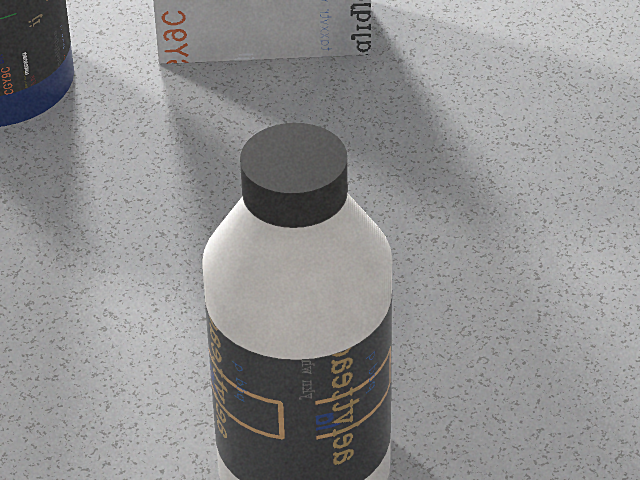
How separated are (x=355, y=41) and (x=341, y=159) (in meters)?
0.245

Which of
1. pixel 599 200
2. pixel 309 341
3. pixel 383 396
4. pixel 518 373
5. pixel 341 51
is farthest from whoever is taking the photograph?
pixel 341 51

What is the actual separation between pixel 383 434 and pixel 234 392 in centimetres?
5.4

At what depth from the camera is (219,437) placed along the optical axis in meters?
0.638

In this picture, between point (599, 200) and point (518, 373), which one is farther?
point (599, 200)

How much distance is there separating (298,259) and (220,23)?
0.245 metres

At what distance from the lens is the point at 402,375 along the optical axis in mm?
690

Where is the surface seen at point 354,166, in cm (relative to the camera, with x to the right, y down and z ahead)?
(1.3, -2.7, 76.8)

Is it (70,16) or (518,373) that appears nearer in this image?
(518,373)

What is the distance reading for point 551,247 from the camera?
28.90 inches

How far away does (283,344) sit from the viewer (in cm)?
58.6

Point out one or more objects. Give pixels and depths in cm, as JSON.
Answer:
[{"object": "bottle", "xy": [299, 318], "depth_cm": 58.0}]

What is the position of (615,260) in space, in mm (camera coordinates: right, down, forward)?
(105, 7, 729)

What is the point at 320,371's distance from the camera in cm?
59.4

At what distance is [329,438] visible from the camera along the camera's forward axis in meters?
0.615

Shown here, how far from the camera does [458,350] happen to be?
2.290ft

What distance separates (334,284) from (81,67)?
0.266 meters

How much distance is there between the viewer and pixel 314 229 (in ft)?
1.887
